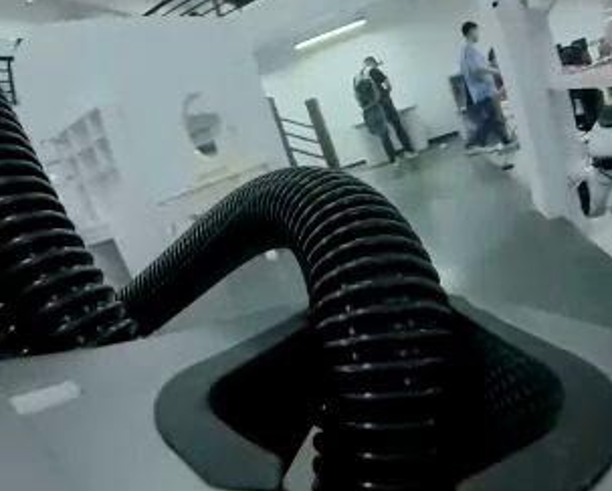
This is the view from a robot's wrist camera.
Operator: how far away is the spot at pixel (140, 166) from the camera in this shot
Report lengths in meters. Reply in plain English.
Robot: Roughly 3.09 m from the viewpoint.
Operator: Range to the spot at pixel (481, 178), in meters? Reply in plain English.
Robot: Approximately 2.24 m.
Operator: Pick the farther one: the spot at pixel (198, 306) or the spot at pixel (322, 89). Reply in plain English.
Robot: The spot at pixel (322, 89) is the farther one.
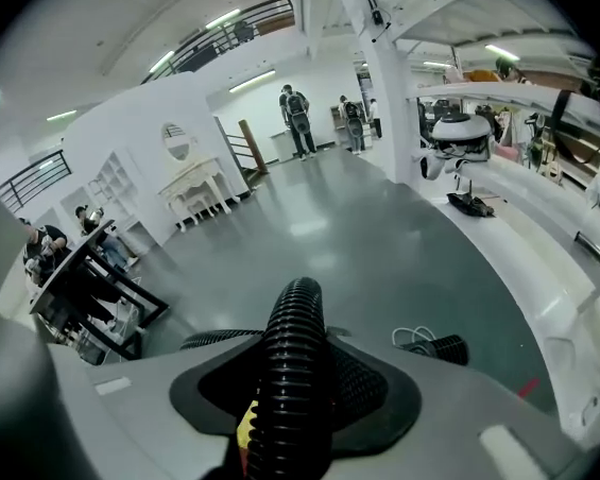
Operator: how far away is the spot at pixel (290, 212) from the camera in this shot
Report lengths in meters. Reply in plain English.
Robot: Roughly 1.47 m from the viewpoint.
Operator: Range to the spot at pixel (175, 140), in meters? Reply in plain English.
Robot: Approximately 1.83 m.
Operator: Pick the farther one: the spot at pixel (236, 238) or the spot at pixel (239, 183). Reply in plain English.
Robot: The spot at pixel (239, 183) is the farther one.
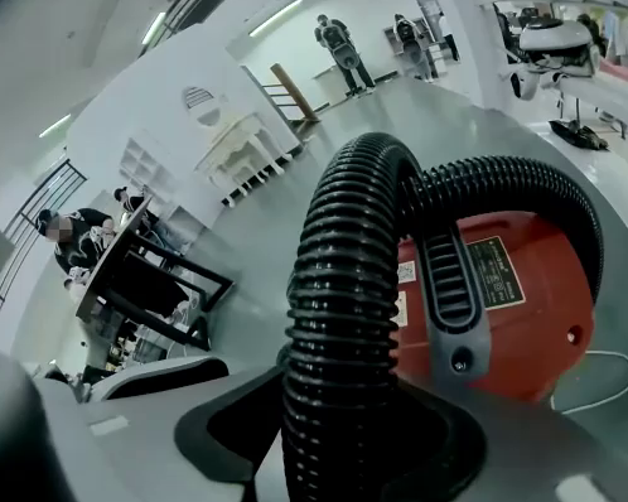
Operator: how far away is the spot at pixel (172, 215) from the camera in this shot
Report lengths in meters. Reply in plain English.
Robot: Roughly 2.78 m from the viewpoint.
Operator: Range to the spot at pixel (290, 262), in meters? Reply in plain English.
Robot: Approximately 1.03 m.
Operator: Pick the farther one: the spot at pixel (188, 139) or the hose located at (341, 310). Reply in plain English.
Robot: The spot at pixel (188, 139) is the farther one.
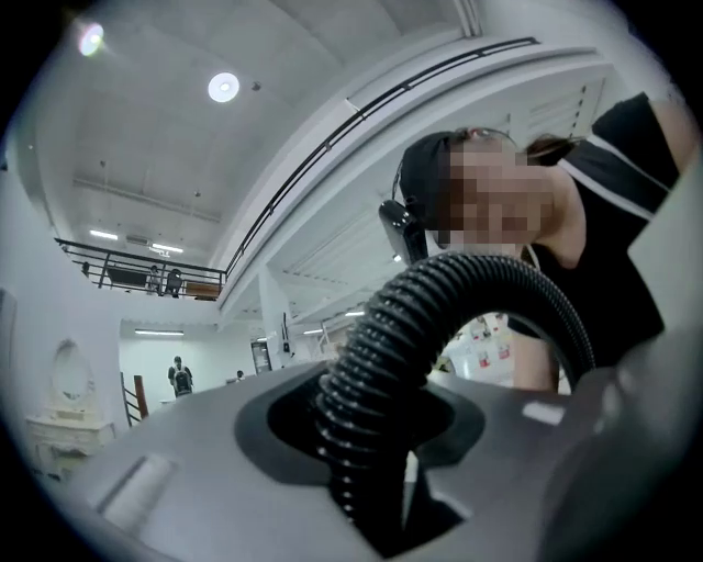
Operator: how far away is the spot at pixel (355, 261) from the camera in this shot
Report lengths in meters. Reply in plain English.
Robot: Roughly 3.18 m from the viewpoint.
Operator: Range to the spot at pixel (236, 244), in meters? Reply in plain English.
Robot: Approximately 4.26 m.
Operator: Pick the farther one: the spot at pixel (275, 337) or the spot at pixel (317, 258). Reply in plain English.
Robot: The spot at pixel (317, 258) is the farther one.
